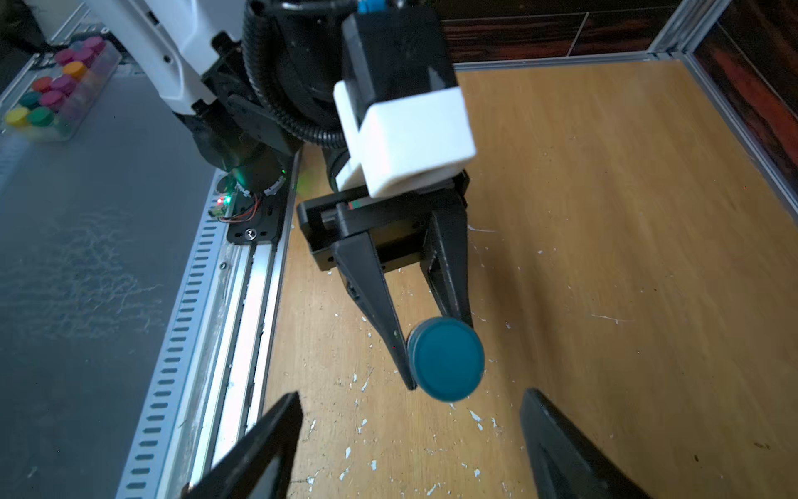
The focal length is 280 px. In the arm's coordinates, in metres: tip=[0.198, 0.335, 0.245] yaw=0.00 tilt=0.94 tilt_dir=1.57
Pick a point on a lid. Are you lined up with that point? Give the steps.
Lid: at (444, 345)
Where the gripper would land, going straight down: (406, 402)
Offset right in the image ≈ 0.018 m
Offset up in the image ≈ 0.022 m
Image right, in the arm's axes = (cos(yaw), sin(yaw)) = (cos(0.00), sin(0.00)) = (1.000, 0.000)
Image up, in the arm's axes = (-sin(yaw), cos(yaw)) = (0.000, 1.000)
Move = offset right * image right + offset up * image up = 0.018 * (1.000, 0.000) + 0.022 * (0.000, 1.000) = (0.018, 0.022) m
Target = tip + move = (0.198, 0.335) + (0.018, 0.022) = (0.216, 0.357) m
Length of the move = sqrt(0.018^2 + 0.022^2) = 0.028 m
Lined up (within 0.02 m)? 0.028 >= 0.02, so no
